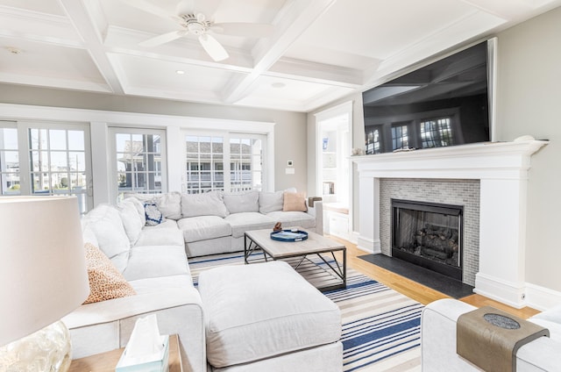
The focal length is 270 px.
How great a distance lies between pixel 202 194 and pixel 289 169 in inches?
79.5

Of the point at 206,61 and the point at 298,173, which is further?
the point at 298,173

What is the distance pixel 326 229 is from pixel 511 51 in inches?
145

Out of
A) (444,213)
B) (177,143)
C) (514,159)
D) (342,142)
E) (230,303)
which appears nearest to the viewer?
(230,303)

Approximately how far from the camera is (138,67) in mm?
3582

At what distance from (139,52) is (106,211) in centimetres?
164

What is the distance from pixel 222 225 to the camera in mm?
3717

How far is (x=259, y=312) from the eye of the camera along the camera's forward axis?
1.36 meters

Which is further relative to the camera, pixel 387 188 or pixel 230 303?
pixel 387 188

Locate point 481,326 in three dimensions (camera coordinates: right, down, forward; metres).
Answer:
(0.62, 0.43, 0.84)

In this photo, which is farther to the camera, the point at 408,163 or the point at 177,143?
the point at 177,143

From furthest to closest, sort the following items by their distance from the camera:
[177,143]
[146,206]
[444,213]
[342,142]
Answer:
[342,142]
[177,143]
[146,206]
[444,213]

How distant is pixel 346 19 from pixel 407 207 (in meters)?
2.27

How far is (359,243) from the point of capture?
4062 mm

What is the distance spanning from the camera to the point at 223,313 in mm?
1342

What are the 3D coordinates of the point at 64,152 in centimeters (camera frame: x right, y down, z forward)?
(-333, -52, 421)

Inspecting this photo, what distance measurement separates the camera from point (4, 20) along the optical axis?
2328 mm

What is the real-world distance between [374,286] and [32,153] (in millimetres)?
5031

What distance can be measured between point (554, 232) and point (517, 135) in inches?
32.7

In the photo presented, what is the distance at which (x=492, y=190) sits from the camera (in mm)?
2453

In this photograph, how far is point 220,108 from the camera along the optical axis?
5.06 meters

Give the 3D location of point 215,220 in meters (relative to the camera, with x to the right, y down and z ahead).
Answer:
(-0.92, 0.49, 3.86)

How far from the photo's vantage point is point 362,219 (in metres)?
4.01
